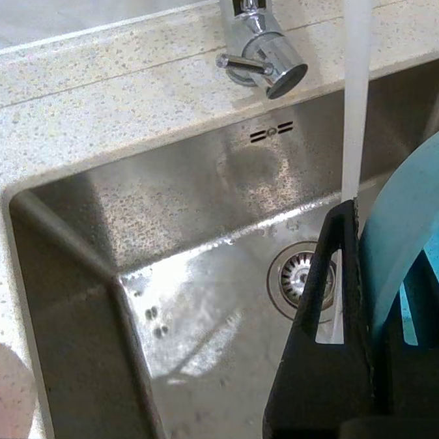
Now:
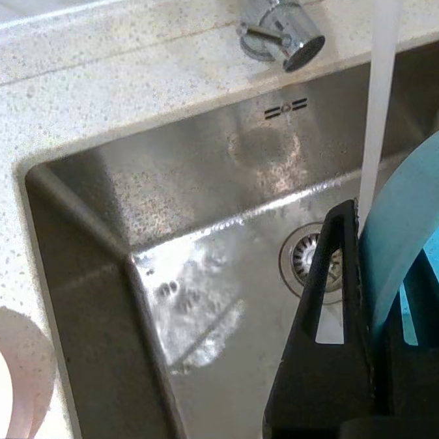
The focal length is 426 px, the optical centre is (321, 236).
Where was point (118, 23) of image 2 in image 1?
[104, 51]
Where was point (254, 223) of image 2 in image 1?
[242, 242]
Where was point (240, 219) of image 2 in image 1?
[228, 239]
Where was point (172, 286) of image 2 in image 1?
[160, 308]
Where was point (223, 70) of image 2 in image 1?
[209, 95]
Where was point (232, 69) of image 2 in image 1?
[217, 94]
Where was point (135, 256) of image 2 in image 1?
[123, 277]
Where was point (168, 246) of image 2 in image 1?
[156, 267]
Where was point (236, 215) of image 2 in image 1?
[224, 236]
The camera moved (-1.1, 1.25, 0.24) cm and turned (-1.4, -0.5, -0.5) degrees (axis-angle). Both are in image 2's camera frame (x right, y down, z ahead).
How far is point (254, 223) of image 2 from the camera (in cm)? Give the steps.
In image 1: (242, 242)
Lens distortion: small
Without the rotation = (242, 242) rotated by (1.4, 0.5, 0.5) degrees = (246, 231)
Shift in x = 246 - 254 = -8 px, too small to triangulate
Depth by eye: about 57.4 cm
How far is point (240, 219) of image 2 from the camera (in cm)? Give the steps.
In image 1: (228, 239)
Lens distortion: small
Without the rotation = (228, 239) rotated by (1.4, 0.5, 0.5) degrees = (232, 228)
Shift in y = 228 - 219 = 9 px, too small to triangulate
Depth by eye: about 56.7 cm
